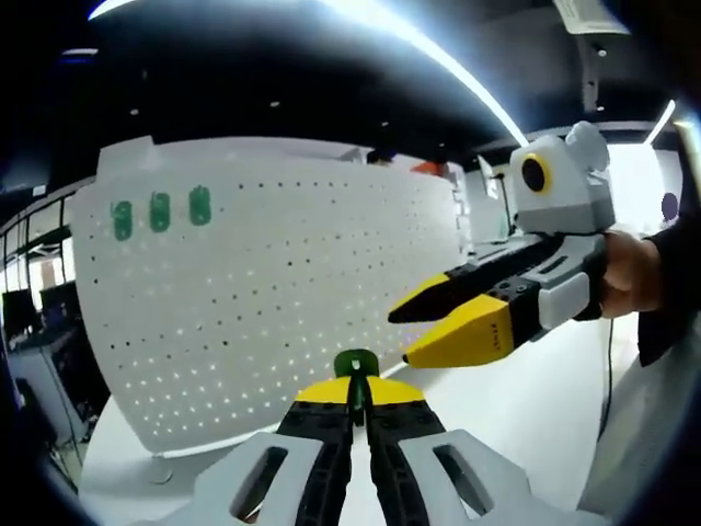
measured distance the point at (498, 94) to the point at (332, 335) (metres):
3.851
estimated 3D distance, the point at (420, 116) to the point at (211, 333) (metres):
3.535
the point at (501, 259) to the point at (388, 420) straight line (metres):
0.125
